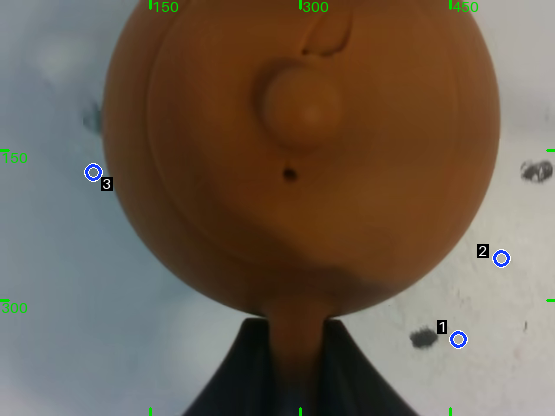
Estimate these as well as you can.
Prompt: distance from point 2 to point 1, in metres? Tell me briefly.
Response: Looks like 0.034 m.

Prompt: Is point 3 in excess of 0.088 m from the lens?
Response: Yes.

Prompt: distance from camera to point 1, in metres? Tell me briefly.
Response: Maybe 0.197 m.

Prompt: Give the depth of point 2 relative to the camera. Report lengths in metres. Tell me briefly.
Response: 0.190 m.

